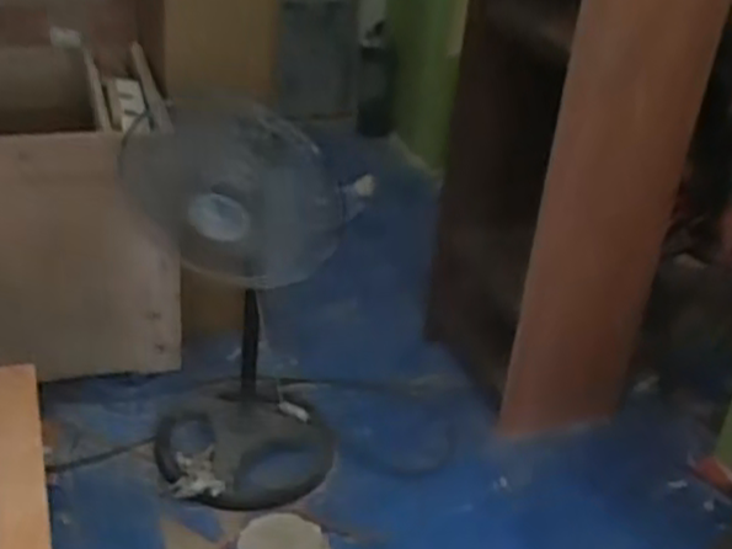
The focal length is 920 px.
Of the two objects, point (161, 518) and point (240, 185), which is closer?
point (240, 185)

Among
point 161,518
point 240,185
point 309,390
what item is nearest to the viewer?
point 240,185

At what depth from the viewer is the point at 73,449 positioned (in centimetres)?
209.8

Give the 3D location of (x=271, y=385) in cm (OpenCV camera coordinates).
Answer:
(-24.3, 28.5, 233.8)

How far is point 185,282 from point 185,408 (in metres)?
0.337

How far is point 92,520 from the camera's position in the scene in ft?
6.278

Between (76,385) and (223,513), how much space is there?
0.575 meters

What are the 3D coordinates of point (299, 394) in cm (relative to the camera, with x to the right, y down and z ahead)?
(-17.4, 31.4, 239.6)

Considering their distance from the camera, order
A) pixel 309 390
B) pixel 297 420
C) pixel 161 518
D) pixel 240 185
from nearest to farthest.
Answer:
pixel 240 185 < pixel 161 518 < pixel 297 420 < pixel 309 390

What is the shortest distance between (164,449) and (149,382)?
253 millimetres

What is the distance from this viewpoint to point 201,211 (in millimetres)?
1646

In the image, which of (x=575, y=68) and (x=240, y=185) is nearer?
(x=240, y=185)

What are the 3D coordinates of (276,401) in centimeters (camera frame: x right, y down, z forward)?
(-22.6, 32.0, 230.0)

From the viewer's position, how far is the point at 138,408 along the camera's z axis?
7.463 feet

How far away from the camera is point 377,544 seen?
1.957 meters

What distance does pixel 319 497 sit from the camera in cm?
205.6

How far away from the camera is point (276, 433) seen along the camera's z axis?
2.169 metres

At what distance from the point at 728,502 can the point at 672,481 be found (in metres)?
0.140

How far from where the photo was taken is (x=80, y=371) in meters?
2.246

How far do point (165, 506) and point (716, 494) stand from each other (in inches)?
51.97

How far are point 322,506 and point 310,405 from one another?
37.8 centimetres

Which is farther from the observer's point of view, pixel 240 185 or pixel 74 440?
pixel 74 440

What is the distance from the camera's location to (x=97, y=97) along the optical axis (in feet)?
7.083
